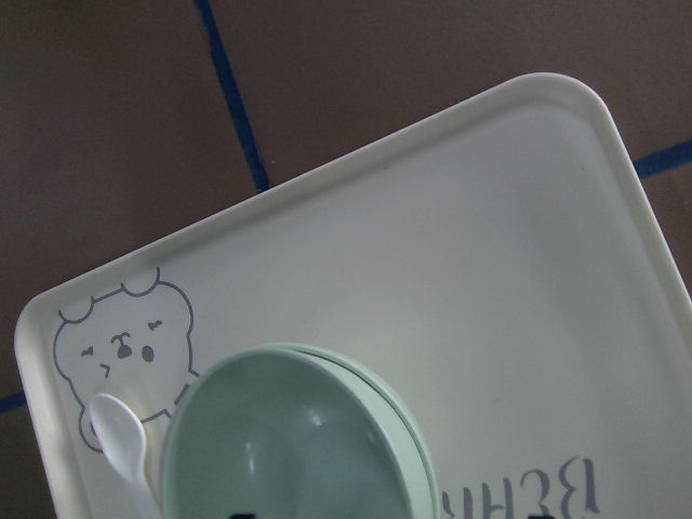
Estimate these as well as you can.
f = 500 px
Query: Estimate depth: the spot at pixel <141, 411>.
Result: 314 mm.
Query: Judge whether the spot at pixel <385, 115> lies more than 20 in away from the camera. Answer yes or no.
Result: No.
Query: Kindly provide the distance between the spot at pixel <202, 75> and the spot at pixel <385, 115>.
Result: 121 mm.
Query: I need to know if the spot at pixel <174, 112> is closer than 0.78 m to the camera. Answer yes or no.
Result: Yes.
